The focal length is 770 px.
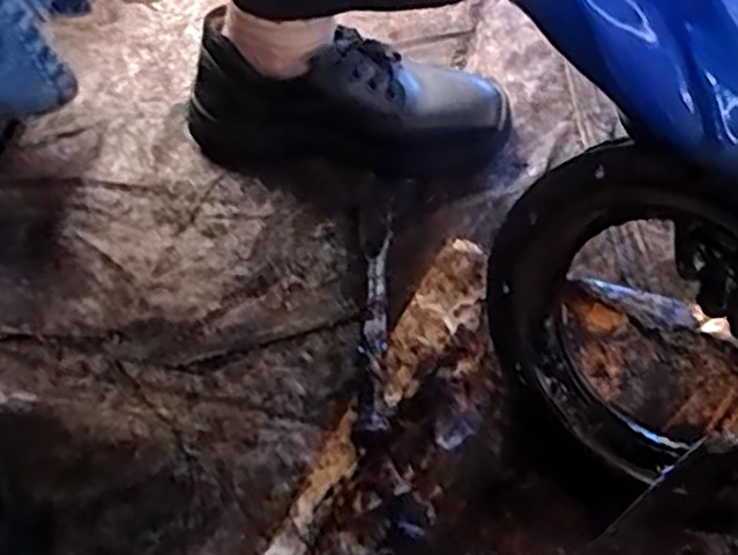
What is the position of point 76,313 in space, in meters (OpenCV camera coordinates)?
(-0.201, 0.024, 0.601)

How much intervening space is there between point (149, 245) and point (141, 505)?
0.20m

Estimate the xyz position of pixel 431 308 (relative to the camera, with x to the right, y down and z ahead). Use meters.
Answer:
(0.049, 0.022, 0.578)

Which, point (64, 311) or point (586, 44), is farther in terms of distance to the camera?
point (64, 311)

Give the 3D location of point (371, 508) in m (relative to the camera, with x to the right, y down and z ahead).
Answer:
(0.005, 0.145, 0.508)

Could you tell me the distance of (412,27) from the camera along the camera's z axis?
734 mm

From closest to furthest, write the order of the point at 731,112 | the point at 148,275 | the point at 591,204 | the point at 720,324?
the point at 731,112 < the point at 591,204 < the point at 720,324 < the point at 148,275

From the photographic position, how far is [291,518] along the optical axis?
51.9cm

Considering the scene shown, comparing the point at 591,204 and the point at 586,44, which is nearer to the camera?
the point at 586,44

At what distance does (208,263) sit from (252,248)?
34 millimetres

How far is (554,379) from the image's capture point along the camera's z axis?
49.8 cm

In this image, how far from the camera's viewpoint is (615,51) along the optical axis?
333 millimetres

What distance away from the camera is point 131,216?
25.38 inches

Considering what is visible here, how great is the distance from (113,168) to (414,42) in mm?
286

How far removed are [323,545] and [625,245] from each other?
31.3 cm

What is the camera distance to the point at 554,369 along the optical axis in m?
0.50

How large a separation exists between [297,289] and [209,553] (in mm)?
190

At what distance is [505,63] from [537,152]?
0.11 metres

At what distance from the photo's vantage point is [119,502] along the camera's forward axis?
540mm

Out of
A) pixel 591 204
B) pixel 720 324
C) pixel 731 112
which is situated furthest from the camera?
pixel 720 324

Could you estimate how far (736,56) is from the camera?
31.0 centimetres

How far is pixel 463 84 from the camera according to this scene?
2.128ft

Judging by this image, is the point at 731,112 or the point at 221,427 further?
the point at 221,427
